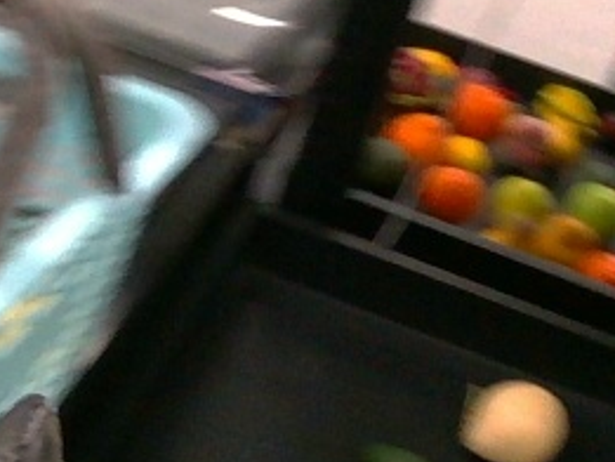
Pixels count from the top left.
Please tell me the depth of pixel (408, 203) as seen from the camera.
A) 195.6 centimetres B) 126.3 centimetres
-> B) 126.3 centimetres
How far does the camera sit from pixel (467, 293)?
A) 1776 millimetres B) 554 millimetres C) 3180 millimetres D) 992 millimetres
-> D) 992 millimetres
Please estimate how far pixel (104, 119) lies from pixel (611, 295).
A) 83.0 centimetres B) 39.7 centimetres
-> A) 83.0 centimetres
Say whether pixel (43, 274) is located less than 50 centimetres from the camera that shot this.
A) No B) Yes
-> B) Yes
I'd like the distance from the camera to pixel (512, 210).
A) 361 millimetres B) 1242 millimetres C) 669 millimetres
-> B) 1242 millimetres
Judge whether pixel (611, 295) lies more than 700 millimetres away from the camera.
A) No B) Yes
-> B) Yes
